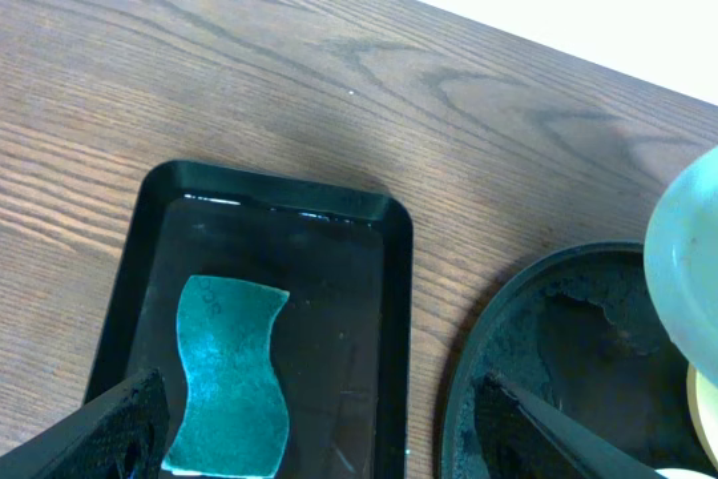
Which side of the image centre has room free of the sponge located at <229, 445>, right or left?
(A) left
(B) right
(B)

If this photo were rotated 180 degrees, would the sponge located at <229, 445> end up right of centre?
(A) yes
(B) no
(A)

